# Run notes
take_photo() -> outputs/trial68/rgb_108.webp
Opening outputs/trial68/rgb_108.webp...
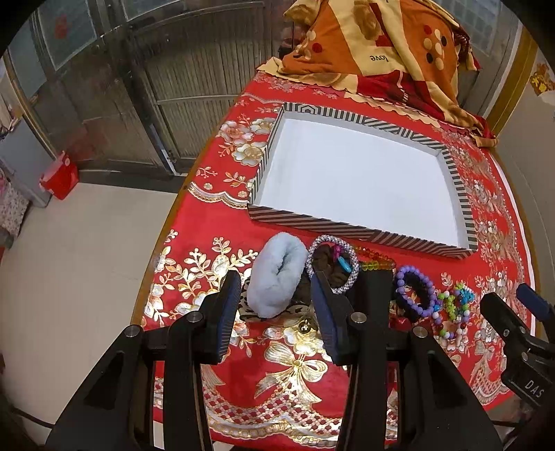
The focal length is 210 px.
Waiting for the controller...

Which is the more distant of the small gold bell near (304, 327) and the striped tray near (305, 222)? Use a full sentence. Of the small gold bell near (304, 327) and the striped tray near (305, 222), the one sitting further away is the striped tray.
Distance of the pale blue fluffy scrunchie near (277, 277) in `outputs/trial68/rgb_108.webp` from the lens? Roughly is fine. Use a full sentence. The pale blue fluffy scrunchie near (277, 277) in `outputs/trial68/rgb_108.webp` has a depth from the camera of 17 centimetres.
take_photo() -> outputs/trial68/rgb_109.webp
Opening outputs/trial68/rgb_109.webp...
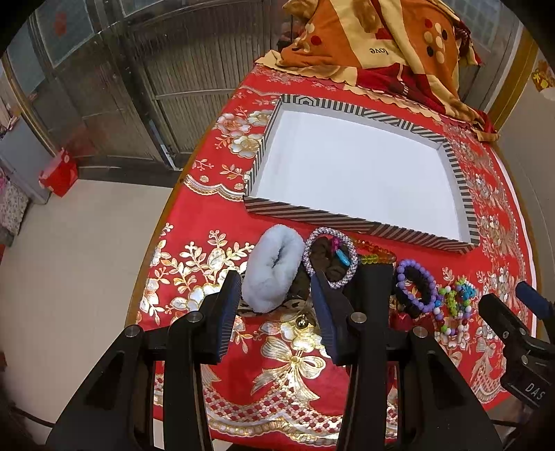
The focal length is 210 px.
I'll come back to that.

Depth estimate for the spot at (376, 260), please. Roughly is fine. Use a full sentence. The spot at (376, 260) has a depth from the camera of 20 centimetres.
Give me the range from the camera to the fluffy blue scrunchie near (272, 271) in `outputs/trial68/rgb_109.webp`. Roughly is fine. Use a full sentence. The distance from the camera to the fluffy blue scrunchie near (272, 271) in `outputs/trial68/rgb_109.webp` is 16 centimetres.
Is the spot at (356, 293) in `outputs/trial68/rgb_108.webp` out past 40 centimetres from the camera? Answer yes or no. no
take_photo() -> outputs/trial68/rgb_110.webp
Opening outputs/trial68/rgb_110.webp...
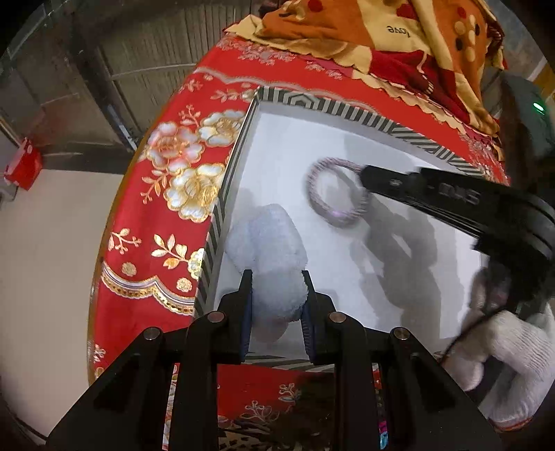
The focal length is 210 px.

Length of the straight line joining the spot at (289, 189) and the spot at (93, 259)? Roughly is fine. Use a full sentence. From the spot at (289, 189) to the spot at (93, 259) it is 128 centimetres.
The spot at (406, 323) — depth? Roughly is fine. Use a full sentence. The distance from the camera to the spot at (406, 323) comes out to 16 centimetres.
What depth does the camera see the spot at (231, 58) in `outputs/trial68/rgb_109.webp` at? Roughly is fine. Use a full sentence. The spot at (231, 58) in `outputs/trial68/rgb_109.webp` has a depth from the camera of 64 centimetres.
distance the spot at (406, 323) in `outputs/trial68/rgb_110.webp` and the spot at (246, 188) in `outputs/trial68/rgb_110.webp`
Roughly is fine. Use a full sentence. The real-world distance between the spot at (406, 323) in `outputs/trial68/rgb_110.webp` and the spot at (246, 188) in `outputs/trial68/rgb_110.webp` is approximately 19 centimetres.
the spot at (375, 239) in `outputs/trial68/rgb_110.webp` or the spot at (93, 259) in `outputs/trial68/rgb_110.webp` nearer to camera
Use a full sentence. Of the spot at (93, 259) in `outputs/trial68/rgb_110.webp` and the spot at (375, 239) in `outputs/trial68/rgb_110.webp`, the one nearer the lens is the spot at (375, 239) in `outputs/trial68/rgb_110.webp`.
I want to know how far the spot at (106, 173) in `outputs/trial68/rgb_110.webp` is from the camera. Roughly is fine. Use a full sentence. The distance from the camera to the spot at (106, 173) in `outputs/trial68/rgb_110.webp` comes out to 102 centimetres.
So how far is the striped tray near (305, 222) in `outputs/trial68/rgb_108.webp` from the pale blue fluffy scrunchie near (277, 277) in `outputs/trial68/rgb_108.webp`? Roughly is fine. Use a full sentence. The pale blue fluffy scrunchie near (277, 277) in `outputs/trial68/rgb_108.webp` lies at a distance from the striped tray near (305, 222) in `outputs/trial68/rgb_108.webp` of about 9 centimetres.
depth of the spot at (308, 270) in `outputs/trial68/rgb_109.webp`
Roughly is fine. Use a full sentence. The range from the camera to the spot at (308, 270) in `outputs/trial68/rgb_109.webp` is 20 centimetres.
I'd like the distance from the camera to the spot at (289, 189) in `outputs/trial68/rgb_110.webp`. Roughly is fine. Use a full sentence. The distance from the camera to the spot at (289, 189) in `outputs/trial68/rgb_110.webp` is 18 centimetres.
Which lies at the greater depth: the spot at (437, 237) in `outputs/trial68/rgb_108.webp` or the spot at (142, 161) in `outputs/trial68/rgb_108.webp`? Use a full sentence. In terms of distance to the camera, between the spot at (437, 237) in `outputs/trial68/rgb_108.webp` and the spot at (142, 161) in `outputs/trial68/rgb_108.webp` the larger belongs to the spot at (142, 161) in `outputs/trial68/rgb_108.webp`.
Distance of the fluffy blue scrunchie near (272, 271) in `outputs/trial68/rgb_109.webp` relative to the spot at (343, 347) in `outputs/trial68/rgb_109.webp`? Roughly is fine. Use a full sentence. Between the spot at (343, 347) in `outputs/trial68/rgb_109.webp` and the fluffy blue scrunchie near (272, 271) in `outputs/trial68/rgb_109.webp`, the distance is 10 centimetres.
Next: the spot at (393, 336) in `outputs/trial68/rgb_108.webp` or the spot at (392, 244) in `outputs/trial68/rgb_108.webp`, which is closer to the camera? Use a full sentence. Looking at the spot at (393, 336) in `outputs/trial68/rgb_108.webp` and the spot at (392, 244) in `outputs/trial68/rgb_108.webp`, the camera sits closer to the spot at (393, 336) in `outputs/trial68/rgb_108.webp`.
